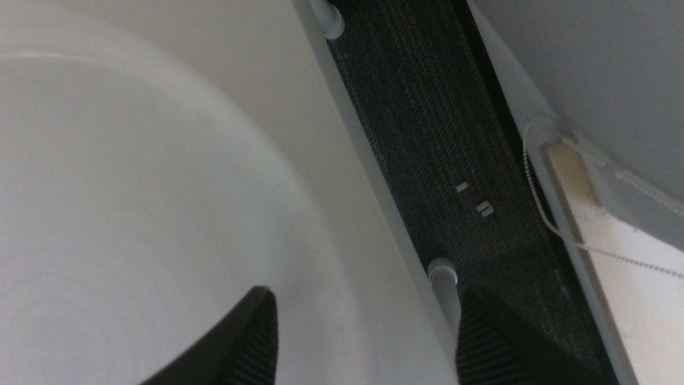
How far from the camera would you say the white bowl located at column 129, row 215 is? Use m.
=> About 0.142 m.
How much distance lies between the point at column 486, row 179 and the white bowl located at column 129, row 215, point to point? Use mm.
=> It comes to 737 mm.
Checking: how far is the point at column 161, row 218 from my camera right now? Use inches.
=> 5.5 in.
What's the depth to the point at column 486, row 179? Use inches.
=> Around 31.8 in.
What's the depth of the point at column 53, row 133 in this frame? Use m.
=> Roughly 0.142 m from the viewpoint.
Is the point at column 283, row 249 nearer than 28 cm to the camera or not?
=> Yes.
